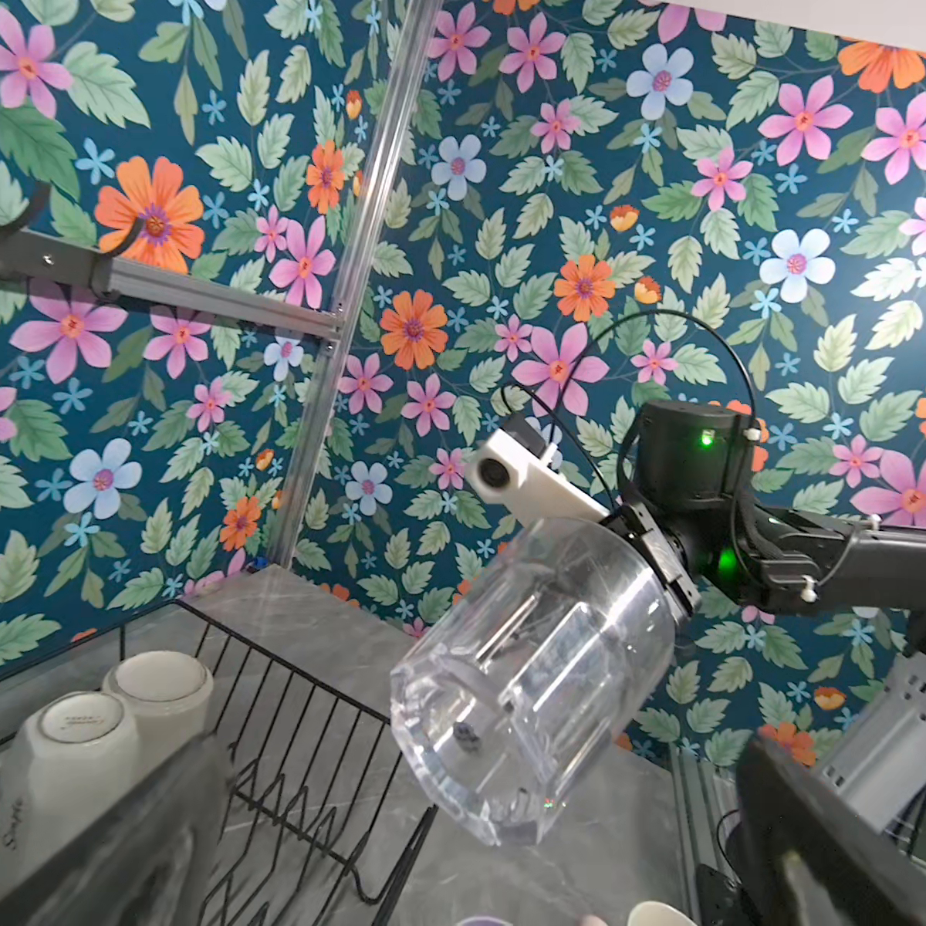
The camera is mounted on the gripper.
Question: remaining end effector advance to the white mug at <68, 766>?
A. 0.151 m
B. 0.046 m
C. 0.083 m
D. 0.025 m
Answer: A

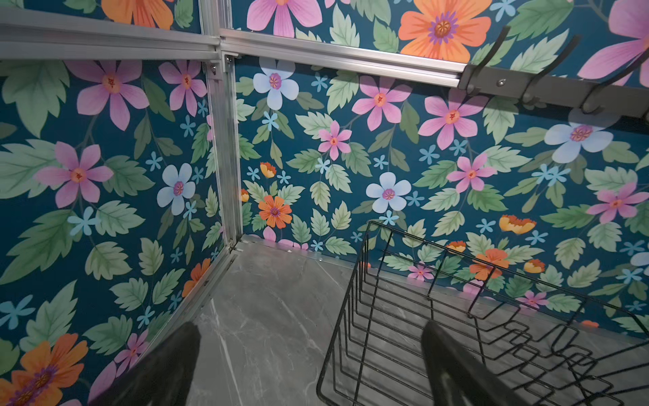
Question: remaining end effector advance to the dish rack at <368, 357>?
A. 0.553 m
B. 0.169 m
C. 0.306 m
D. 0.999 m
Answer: B

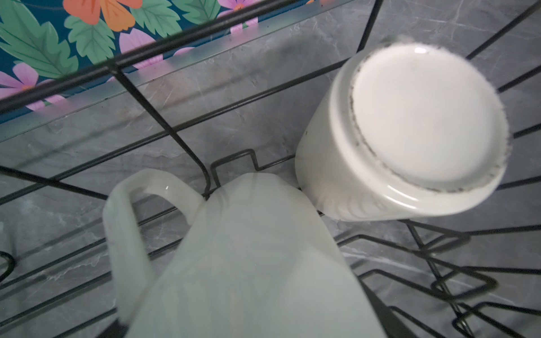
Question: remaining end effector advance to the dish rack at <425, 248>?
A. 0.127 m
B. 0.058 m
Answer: B

